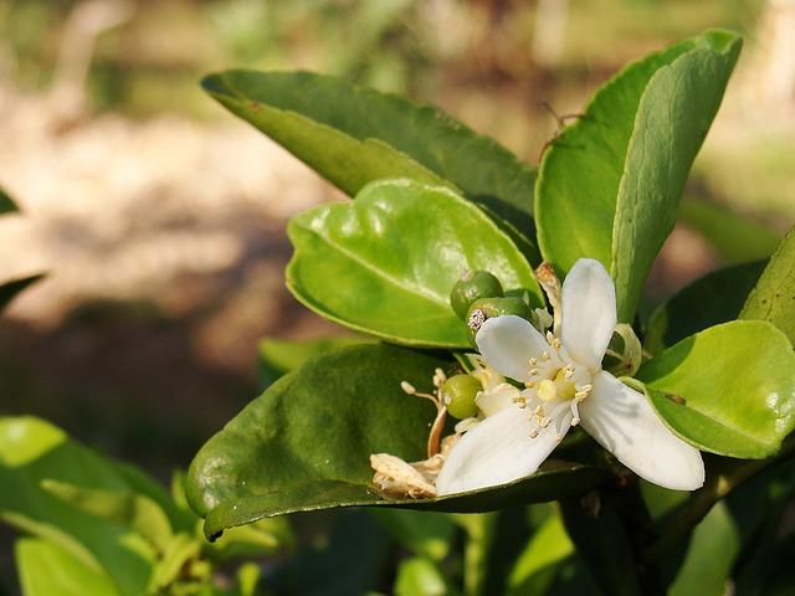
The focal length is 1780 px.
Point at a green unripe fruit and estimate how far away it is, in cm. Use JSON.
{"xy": [497, 311], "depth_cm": 18.3}
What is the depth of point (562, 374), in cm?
18.2
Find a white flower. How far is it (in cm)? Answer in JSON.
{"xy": [565, 397], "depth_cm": 18.2}
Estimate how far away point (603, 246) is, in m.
0.20
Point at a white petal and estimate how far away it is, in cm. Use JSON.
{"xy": [639, 436], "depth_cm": 17.8}
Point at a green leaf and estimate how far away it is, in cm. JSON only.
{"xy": [339, 442], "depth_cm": 19.1}
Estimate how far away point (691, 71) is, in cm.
18.7
